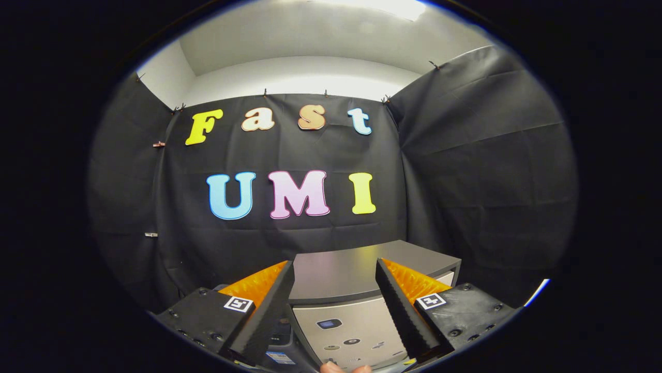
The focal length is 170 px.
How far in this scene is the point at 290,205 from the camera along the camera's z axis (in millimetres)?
974

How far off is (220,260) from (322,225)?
717mm

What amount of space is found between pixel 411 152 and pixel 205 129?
150.1cm

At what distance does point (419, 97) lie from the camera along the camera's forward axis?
2.746 ft

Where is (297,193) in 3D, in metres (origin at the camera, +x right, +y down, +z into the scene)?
(-0.228, -0.001, 0.998)

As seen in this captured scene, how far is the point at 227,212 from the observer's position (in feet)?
2.828

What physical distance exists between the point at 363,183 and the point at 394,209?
28.6cm

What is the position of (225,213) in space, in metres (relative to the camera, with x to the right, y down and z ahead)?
(-0.657, 0.134, 0.856)

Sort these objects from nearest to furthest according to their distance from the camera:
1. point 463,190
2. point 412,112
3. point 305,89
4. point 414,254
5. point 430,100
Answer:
point 414,254 < point 463,190 < point 430,100 < point 412,112 < point 305,89

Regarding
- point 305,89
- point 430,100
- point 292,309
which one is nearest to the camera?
point 292,309

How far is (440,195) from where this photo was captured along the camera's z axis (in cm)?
80.7

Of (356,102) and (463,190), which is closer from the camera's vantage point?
(463,190)

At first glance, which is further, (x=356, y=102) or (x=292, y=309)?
(x=356, y=102)

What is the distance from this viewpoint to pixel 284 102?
108.5 centimetres

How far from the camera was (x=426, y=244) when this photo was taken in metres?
0.916

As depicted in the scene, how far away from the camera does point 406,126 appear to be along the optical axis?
3.433 feet

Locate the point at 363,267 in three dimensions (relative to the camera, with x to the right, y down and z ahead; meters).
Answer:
(0.070, 0.206, 0.373)

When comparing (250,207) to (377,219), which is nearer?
(250,207)

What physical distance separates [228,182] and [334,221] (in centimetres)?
72.3

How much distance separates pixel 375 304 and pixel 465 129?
88.3 cm

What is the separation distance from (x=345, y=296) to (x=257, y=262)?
822 mm

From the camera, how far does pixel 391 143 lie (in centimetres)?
117.0

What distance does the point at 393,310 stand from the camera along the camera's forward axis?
8.4 cm
